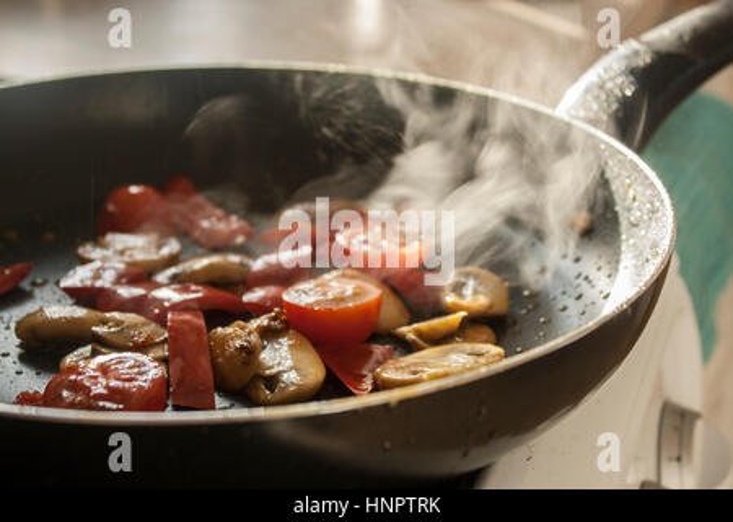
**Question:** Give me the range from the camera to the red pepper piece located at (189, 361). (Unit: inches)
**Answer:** Approximately 14.3 in.

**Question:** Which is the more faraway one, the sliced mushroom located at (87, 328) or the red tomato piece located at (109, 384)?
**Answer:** The sliced mushroom is deeper.

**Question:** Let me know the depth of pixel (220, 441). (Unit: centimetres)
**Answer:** It's roughly 27.0 cm from the lens.

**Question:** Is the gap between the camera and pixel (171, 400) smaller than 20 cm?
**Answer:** No.

